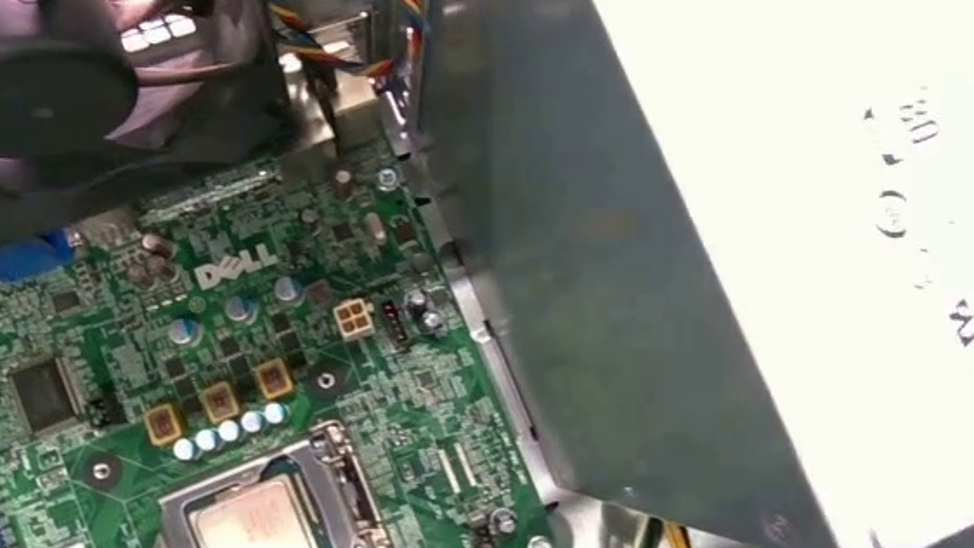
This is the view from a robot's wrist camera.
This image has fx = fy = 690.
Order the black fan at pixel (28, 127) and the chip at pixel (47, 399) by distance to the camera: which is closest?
The black fan.
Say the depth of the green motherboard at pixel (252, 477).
~21 cm.
